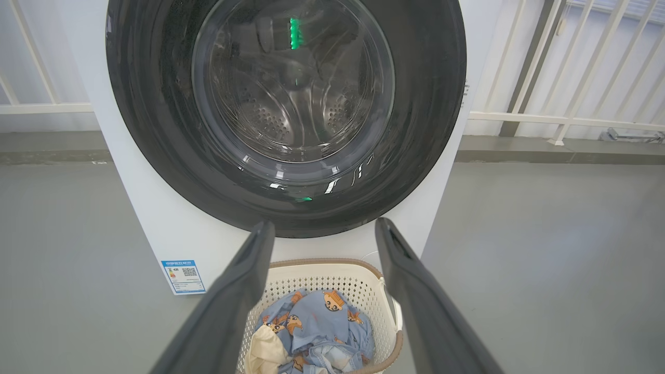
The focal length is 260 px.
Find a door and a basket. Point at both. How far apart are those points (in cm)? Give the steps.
Door: at (290, 108), depth ≈ 43.9 cm
Basket: at (332, 275), depth ≈ 55.2 cm
Difference across the image ≈ 33.4 cm
Depth difference = 55.2 - 43.9 = 11.3 cm
Distance = √(difference across the image² + depth difference²) = √(33.4² + 11.3²) = 35.3 cm
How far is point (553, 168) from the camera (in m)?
1.353
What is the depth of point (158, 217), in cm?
45.3
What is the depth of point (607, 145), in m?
1.543
